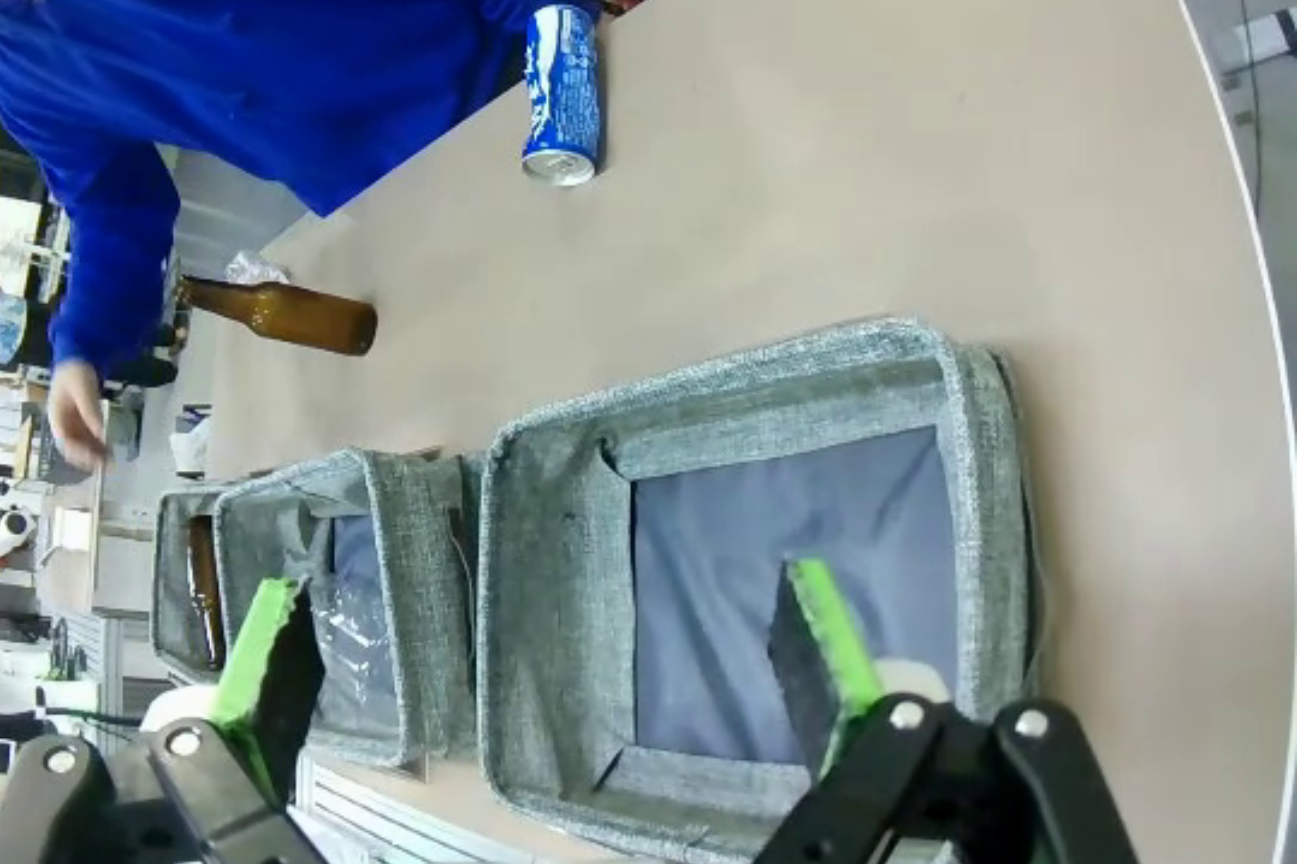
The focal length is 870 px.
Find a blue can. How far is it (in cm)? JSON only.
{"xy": [566, 92], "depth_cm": 58.7}
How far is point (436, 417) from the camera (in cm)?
70.7
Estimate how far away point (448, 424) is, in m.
0.692
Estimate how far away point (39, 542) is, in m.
2.336
